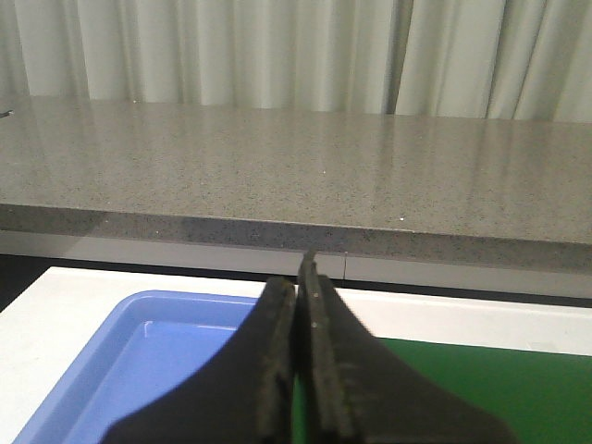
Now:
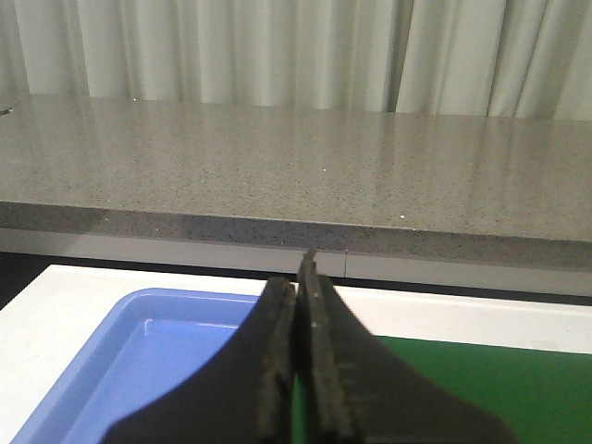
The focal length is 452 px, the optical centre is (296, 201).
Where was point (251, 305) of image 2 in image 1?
[250, 307]
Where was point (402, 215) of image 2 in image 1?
[402, 218]
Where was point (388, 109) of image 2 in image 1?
[388, 111]
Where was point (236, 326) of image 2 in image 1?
[235, 327]
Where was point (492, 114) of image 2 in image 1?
[491, 116]
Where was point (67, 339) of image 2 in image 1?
[68, 341]
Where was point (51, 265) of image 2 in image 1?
[51, 268]
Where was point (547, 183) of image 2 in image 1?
[546, 185]
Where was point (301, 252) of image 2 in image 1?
[300, 254]
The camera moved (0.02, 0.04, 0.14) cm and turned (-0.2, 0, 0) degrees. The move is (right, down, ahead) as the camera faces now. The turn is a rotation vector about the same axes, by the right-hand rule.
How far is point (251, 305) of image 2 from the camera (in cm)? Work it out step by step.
Same point in image 1: (250, 307)
Lens distortion: small
Corrected for the turn = (250, 307) rotated by (0.2, 0, 0) degrees = (250, 305)
Parallax in x = 250 - 251 = -1 px, too small to triangulate
Estimated depth ≈ 53.1 cm
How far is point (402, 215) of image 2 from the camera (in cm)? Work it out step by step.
Same point in image 1: (402, 218)
Lens distortion: small
Corrected for the turn = (402, 218) rotated by (0.2, 0, 0) degrees = (402, 216)
Parallax in y = 216 - 215 = 1 px, too small to triangulate
Estimated depth ≈ 61.0 cm
